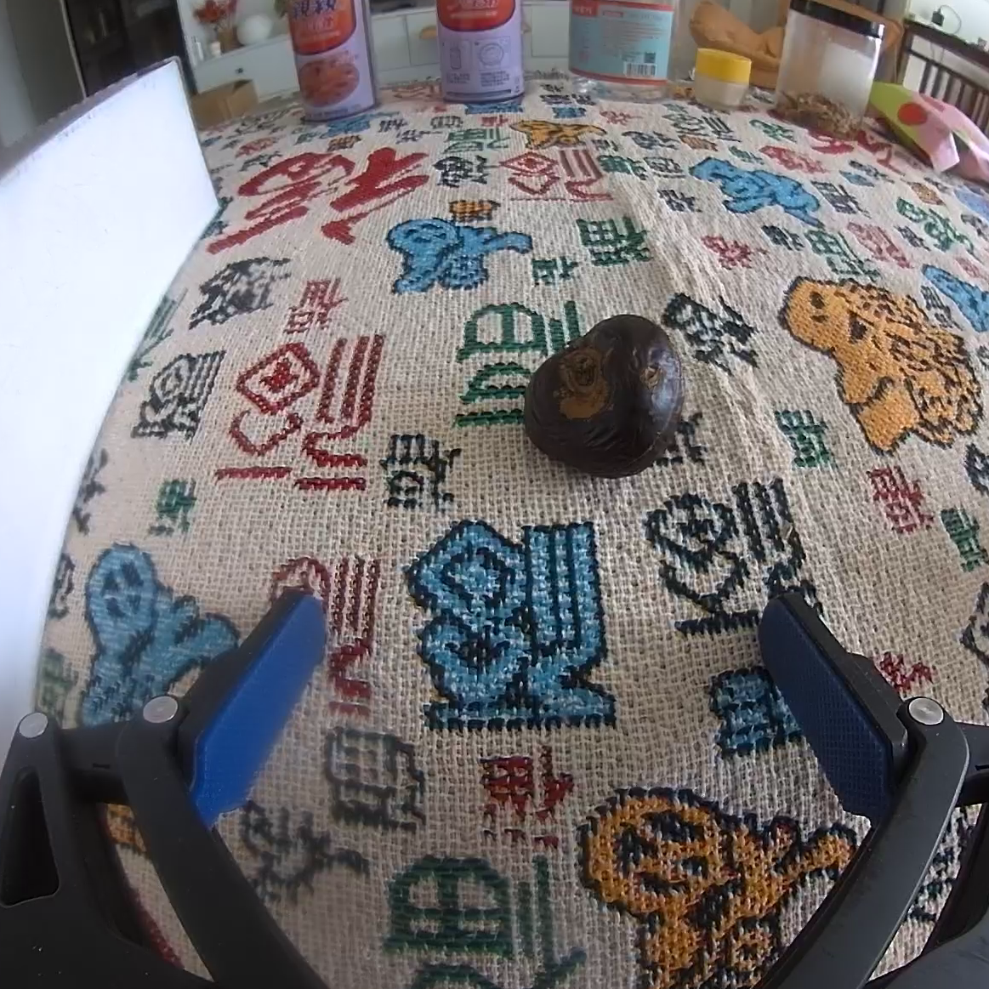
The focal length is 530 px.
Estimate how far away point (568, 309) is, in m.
0.176
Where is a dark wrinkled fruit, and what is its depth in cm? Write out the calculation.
Pixel: (604, 402)
Edges: (543, 451), (677, 357)
Size in the image = sqrt((677 - 543)^2 + (451 - 357)^2) = 164 px
Physical size ≈ 4.0 cm
Depth = focal length * physical size / size in the image = 530 * 4.0 / 164 = 12.9 cm
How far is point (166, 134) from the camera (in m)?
0.172
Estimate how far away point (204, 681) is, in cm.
6.9
